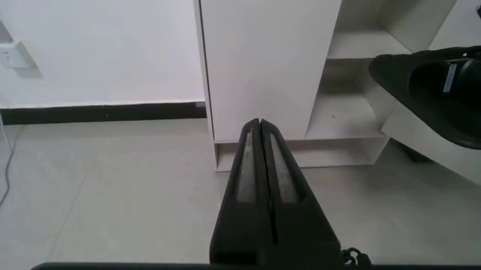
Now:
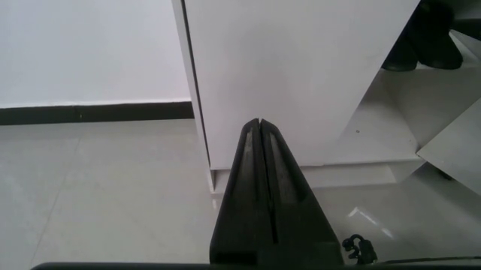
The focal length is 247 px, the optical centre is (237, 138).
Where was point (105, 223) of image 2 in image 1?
[126, 196]
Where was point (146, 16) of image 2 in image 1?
[169, 31]
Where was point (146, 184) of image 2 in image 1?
[160, 166]
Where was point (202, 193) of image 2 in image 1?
[208, 173]
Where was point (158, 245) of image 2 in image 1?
[171, 212]
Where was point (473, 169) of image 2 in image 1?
[421, 137]
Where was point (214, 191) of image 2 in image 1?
[217, 168]
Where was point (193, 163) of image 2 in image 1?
[200, 151]
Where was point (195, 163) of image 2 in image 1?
[201, 150]
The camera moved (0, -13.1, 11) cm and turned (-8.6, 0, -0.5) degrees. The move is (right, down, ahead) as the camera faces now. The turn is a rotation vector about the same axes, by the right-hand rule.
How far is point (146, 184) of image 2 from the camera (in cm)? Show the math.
Same point in image 1: (160, 166)
Lens distortion: small
Corrected for the turn = (160, 166) rotated by (8.6, 0, 0.5) degrees = (160, 128)
Parallax in y = 128 - 184 = -56 px
Pixels from centre = 128 - 138 = -10 px
Depth = (focal length * move down - pixels from centre * move ahead) / parallax = (247 * (-13.1) - (-10) * 11) / (-56) = (-3235.7 - (-110)) / (-56) = -3125.7 / (-56) = 55.8 cm
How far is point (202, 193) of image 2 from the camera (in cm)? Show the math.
Same point in image 1: (208, 173)
Lens distortion: small
Corrected for the turn = (208, 173) rotated by (8.6, 0, 0.5) degrees = (208, 135)
Parallax in y = 135 - 193 = -58 px
Pixels from centre = 135 - 138 = -3 px
Depth = (focal length * move down - pixels from centre * move ahead) / parallax = (247 * (-13.1) - (-3) * 11) / (-58) = (-3235.7 - (-33)) / (-58) = -3202.7 / (-58) = 55.2 cm
